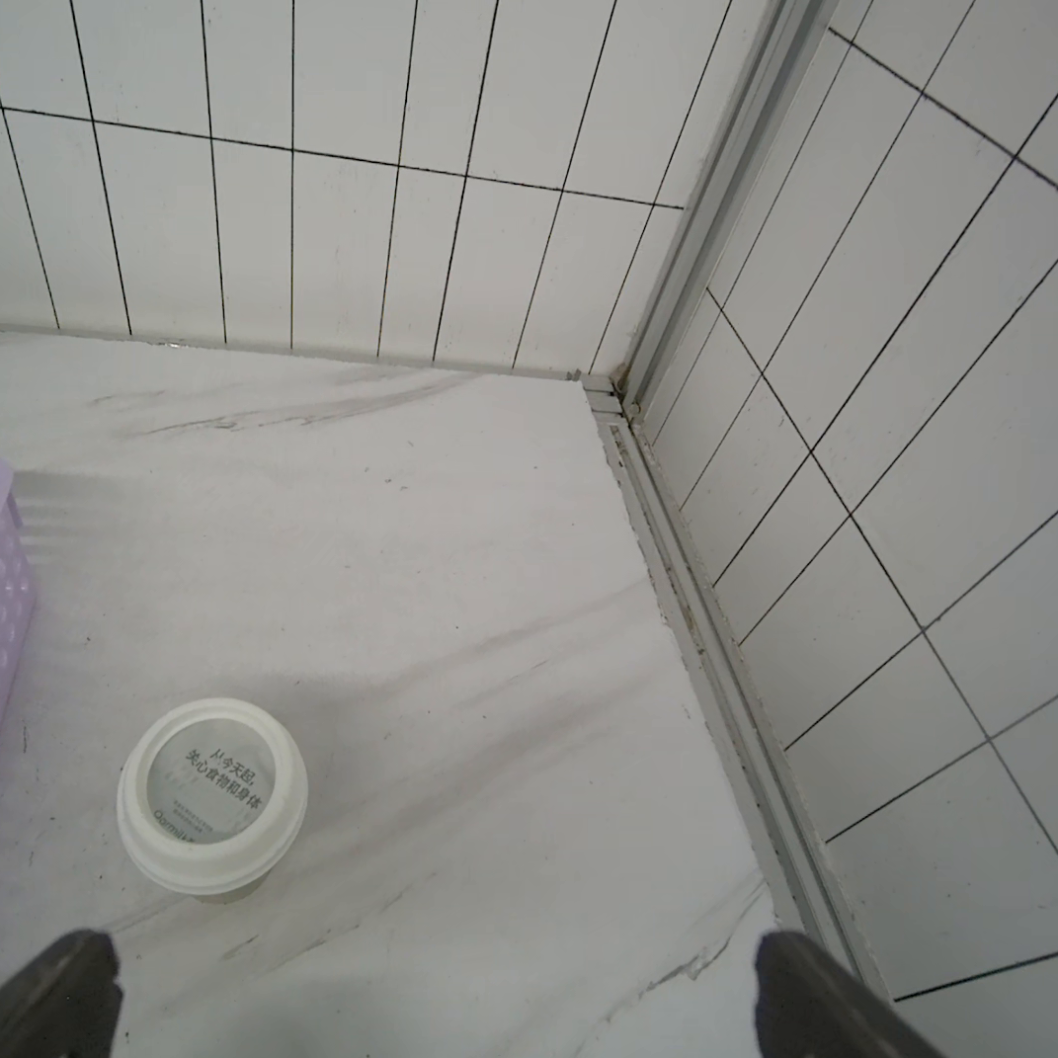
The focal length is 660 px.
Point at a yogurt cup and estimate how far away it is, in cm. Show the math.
Position in the image: (214, 783)
Edge pixels: (141, 738), (280, 857)
Span in the image = sqrt((280 - 141)^2 + (857 - 738)^2) = 183 px
True span ≈ 7.0 cm
Depth = focal length * true span / span in the image = 660 * 7.0 / 183 = 25.2 cm
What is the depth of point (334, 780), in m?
0.343
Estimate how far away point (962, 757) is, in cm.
33.6
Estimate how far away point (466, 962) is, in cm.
30.3
